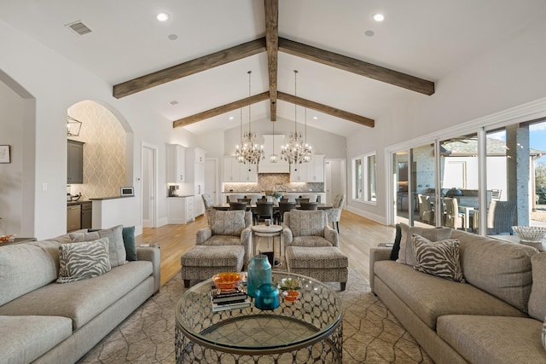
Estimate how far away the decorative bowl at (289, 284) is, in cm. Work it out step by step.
Edges: (278, 283), (299, 283)
True span ≈ 17.0 cm
Span in pixels = 299 - 278 = 21 px
Focal length ≈ 280 px
Depth = focal length × true span / span in pixels = 280 × 17.0 / 21 = 226.7 cm
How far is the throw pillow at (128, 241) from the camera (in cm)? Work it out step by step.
Edges: (128, 226), (130, 261)
True span ≈ 36.7 cm
Span in pixels = √((130 - 128)² + (261 - 226)²) = 35 px
Depth = focal length × true span / span in pixels = 280 × 36.7 / 35 = 293.6 cm
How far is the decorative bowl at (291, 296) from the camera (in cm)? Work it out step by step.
Edges: (282, 294), (300, 294)
True span ≈ 12.6 cm
Span in pixels = 300 - 282 = 18 px
Depth = focal length × true span / span in pixels = 280 × 12.6 / 18 = 196.0 cm
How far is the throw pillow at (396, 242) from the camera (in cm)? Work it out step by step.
Edges: (400, 224), (393, 260)
True span ≈ 39.7 cm
Span in pixels = √((400 - 393)² + (260 - 224)²) = 37 px
Depth = focal length × true span / span in pixels = 280 × 39.7 / 37 = 300.4 cm
